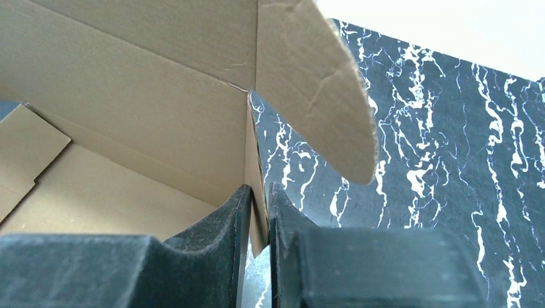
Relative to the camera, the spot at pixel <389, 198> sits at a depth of 36.8 centimetres.
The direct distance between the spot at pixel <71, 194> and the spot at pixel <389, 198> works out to 38.3 centimetres.
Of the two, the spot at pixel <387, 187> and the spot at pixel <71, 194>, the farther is the spot at pixel <387, 187>.
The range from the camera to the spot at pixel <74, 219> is 29.8 centimetres.
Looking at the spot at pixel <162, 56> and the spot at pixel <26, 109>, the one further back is the spot at pixel <26, 109>.
